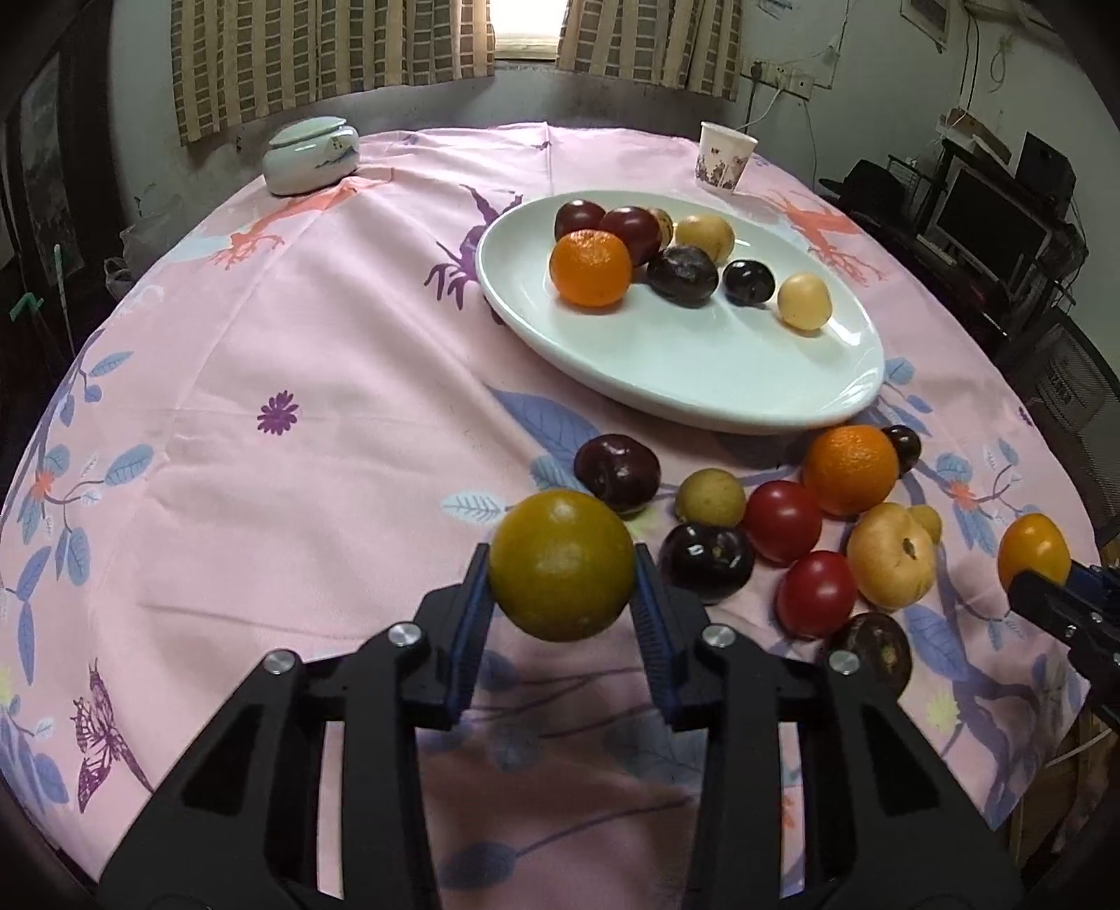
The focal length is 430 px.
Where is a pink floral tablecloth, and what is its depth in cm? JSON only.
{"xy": [314, 390], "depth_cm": 19.4}
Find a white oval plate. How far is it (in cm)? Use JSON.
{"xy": [701, 377], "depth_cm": 21.0}
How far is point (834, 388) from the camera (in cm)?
20.8
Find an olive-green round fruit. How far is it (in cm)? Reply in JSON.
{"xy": [562, 565], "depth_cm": 9.4}
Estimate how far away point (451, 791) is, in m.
0.09
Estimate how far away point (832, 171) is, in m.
0.99
